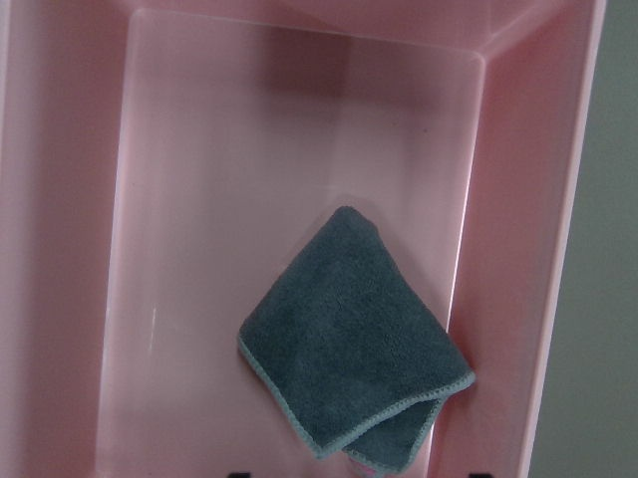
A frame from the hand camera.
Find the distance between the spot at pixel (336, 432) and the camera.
25.7cm
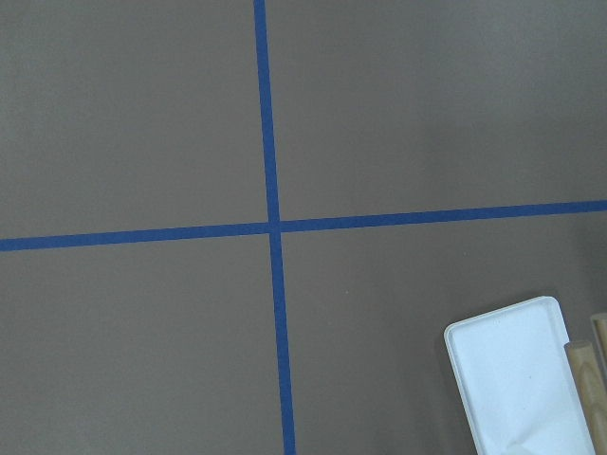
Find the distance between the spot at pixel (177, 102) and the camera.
38.6cm
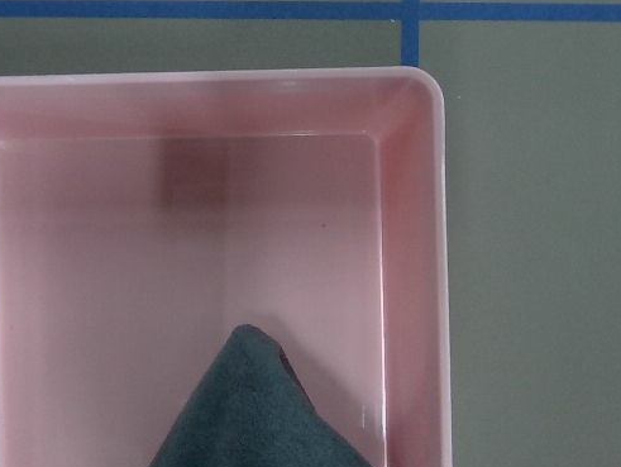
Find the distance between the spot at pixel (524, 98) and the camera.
33.7cm
